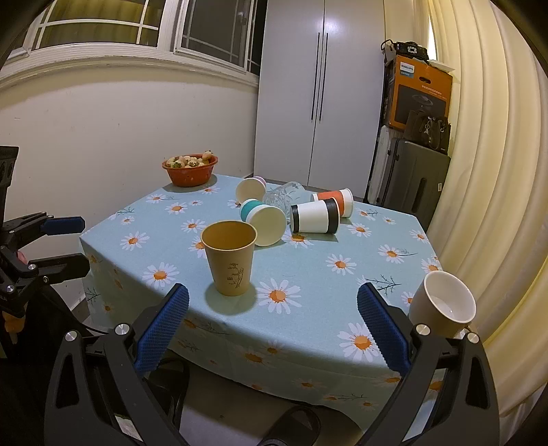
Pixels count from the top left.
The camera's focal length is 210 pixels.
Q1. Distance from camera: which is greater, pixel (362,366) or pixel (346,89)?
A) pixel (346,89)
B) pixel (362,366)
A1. A) pixel (346,89)

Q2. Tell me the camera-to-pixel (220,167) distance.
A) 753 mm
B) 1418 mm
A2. B) 1418 mm

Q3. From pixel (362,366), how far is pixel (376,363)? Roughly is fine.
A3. 18 mm.

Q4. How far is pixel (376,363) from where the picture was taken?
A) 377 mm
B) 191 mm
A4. B) 191 mm

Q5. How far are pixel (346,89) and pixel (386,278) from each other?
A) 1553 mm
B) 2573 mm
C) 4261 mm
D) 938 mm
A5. A) 1553 mm

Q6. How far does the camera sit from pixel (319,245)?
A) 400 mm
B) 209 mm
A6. A) 400 mm

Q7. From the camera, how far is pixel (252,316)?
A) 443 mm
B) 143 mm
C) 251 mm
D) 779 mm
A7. C) 251 mm

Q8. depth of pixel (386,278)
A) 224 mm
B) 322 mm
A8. B) 322 mm

